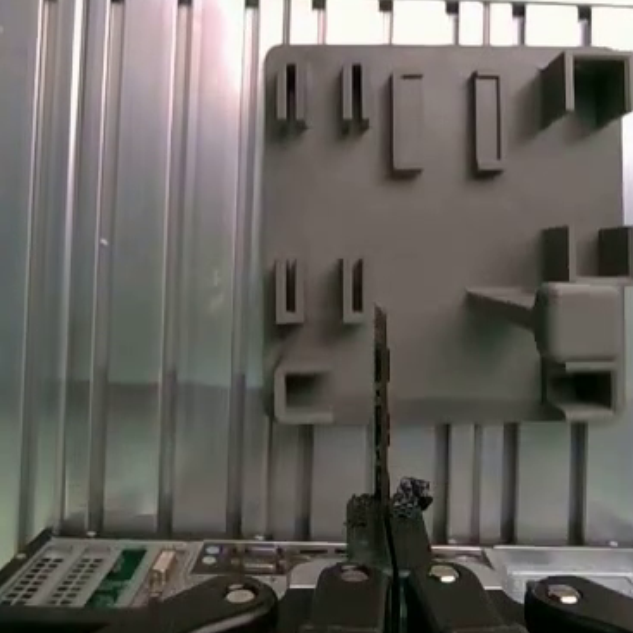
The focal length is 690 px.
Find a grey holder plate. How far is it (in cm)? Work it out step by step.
Position in the image: (442, 180)
Endpoints: (449, 49), (449, 421)
Size in pixels = 421 − 49 = 372 px
Actual size ≈ 21.5 cm
Distance from the camera = focal length × actual size ÷ size in pixels = 690 × 21.5 ÷ 372 = 39.9 cm
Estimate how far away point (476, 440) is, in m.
0.396
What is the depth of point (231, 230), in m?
0.396
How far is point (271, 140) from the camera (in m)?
0.394
